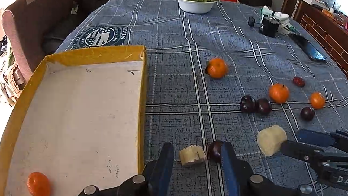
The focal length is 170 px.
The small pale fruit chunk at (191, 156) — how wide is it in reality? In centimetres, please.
I'd put it at 2.9 centimetres.
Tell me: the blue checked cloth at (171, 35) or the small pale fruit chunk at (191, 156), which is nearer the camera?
Going with the small pale fruit chunk.
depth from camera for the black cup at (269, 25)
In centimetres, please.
About 43.9 centimetres.
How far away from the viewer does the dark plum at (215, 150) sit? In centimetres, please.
Around 19.1 centimetres.
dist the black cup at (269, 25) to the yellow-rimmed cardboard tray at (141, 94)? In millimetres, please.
About 437 millimetres.
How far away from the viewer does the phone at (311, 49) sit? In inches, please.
17.3 inches or so.
